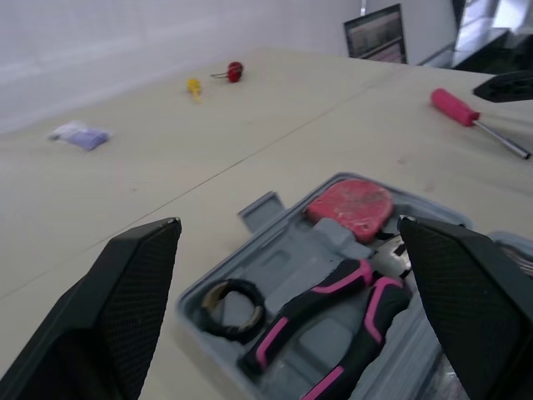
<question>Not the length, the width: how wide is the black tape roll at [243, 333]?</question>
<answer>1.7 in</answer>
